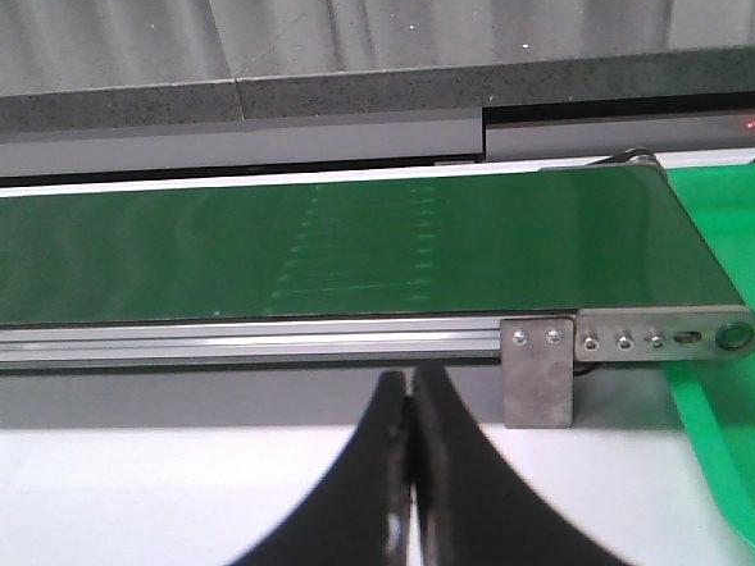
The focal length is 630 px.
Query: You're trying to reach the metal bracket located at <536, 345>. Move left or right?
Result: Right, I think.
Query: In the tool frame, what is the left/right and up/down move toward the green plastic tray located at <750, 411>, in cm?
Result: In the end effector's frame, pointing the fingers straight at the green plastic tray located at <750, 411> calls for a shift of 16.3 cm right and 11.1 cm down.
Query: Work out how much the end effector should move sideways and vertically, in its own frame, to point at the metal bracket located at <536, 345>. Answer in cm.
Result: The in-plane displacement from the gripper axis to the metal bracket located at <536, 345> amounts to 5.7 cm right and 7.3 cm down.
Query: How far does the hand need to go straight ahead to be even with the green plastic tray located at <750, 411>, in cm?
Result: 15.6 cm or so.
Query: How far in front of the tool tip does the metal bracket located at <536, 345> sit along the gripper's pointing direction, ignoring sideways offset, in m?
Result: The metal bracket located at <536, 345> is 0.155 m ahead.
